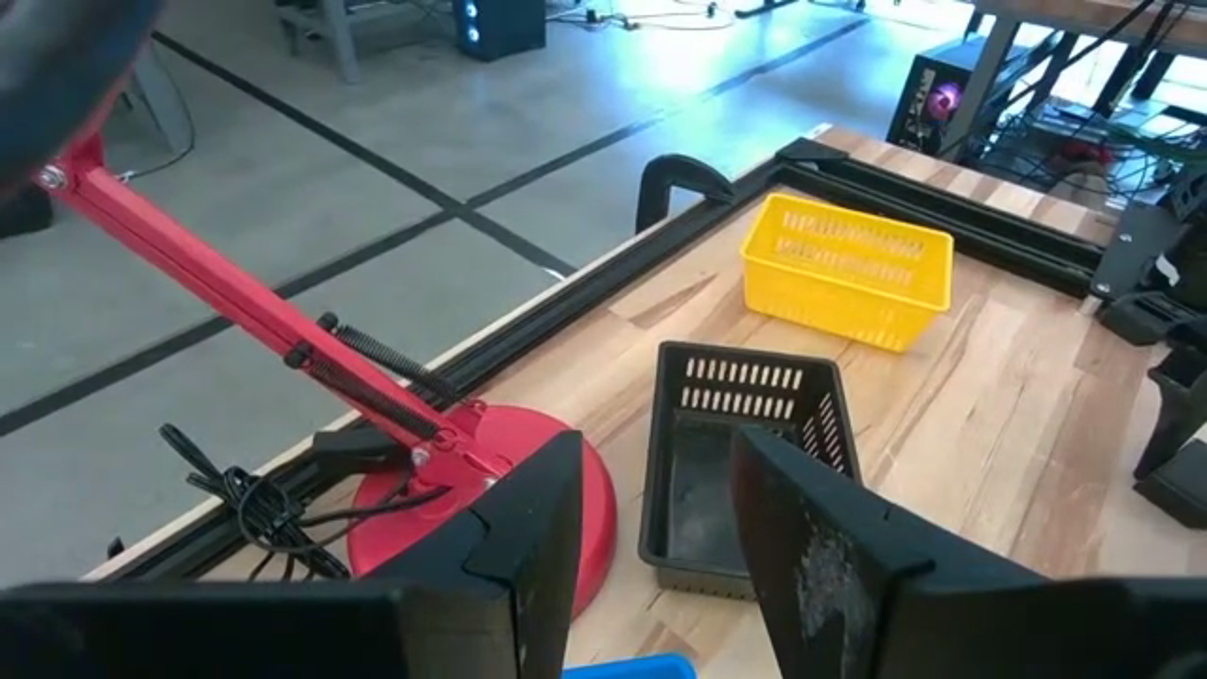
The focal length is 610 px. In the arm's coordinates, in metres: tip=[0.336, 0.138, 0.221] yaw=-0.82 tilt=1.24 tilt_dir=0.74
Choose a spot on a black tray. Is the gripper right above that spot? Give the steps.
Black tray: at (727, 387)
Spot straight below the gripper: below the image
Offset right in the image ≈ 0.074 m
Offset up in the image ≈ 0.223 m
Image right, in the arm's axes = (cos(yaw), sin(yaw)) = (cos(-0.82), sin(-0.82)) = (0.682, -0.731)
Image up, in the arm's axes = (-sin(yaw), cos(yaw)) = (0.731, 0.682)
Move = offset right × image right + offset up × image up = 0.074 × (0.682, -0.731) + 0.223 × (0.731, 0.682) = (0.213, 0.098) m
Target = tip + move = (0.336, 0.138) + (0.213, 0.098) = (0.549, 0.236) m
Distance to move = √(0.213² + 0.098²) = 0.234 m
Lined up (within 0.02 m)? 0.234 ≥ 0.02, so no
